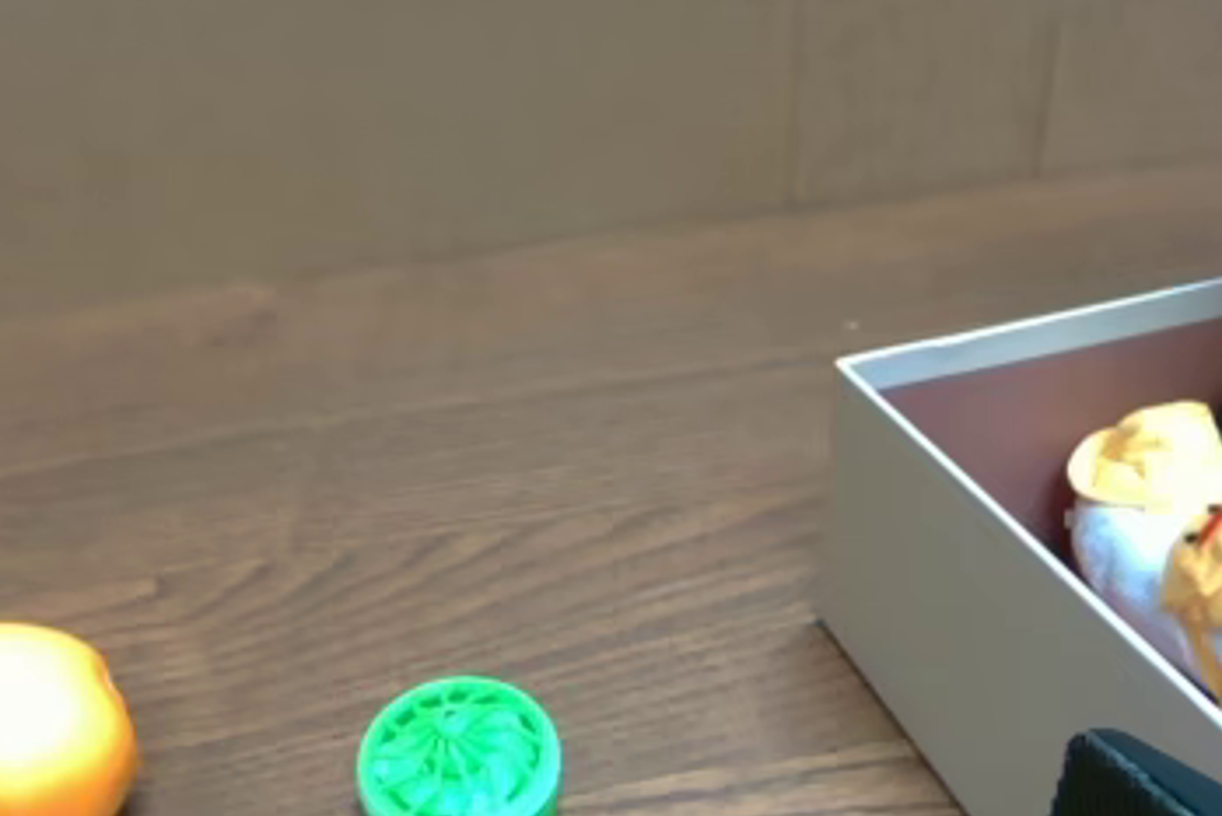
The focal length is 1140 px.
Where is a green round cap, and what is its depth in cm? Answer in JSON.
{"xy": [456, 779], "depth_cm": 27.6}
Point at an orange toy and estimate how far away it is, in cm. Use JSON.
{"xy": [12, 761], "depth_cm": 26.2}
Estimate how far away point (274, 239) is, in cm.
59.1
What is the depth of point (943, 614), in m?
0.27
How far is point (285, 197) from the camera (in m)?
0.58
